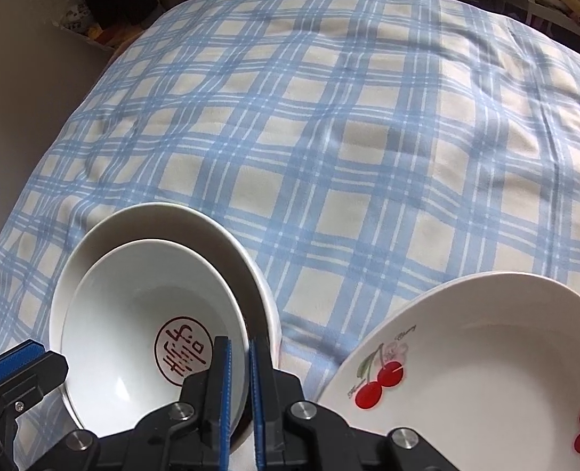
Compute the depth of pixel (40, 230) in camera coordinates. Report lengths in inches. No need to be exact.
about 10 in

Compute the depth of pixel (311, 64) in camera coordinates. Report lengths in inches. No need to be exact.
about 10 in

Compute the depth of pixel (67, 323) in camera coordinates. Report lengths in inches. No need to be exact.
about 6 in

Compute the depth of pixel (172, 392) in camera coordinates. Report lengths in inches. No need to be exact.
about 6 in

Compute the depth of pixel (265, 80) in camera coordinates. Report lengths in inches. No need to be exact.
about 10 in

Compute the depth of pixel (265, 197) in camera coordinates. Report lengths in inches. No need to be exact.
about 8 in

